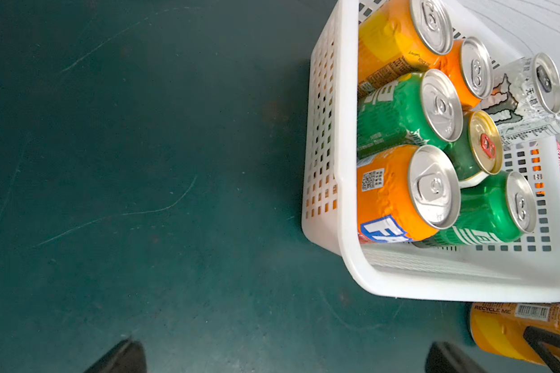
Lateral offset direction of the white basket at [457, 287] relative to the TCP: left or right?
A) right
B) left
A)
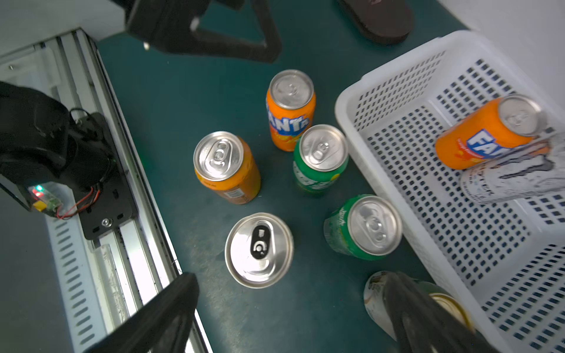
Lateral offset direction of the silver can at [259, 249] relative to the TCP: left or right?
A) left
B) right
A)
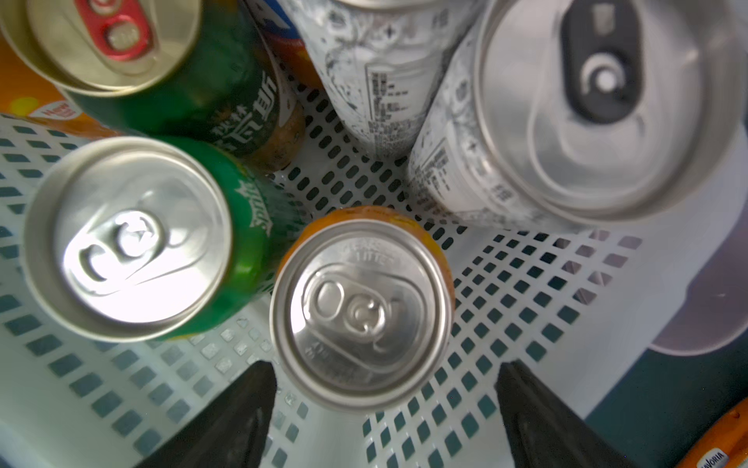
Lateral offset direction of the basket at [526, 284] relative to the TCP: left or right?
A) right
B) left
A)
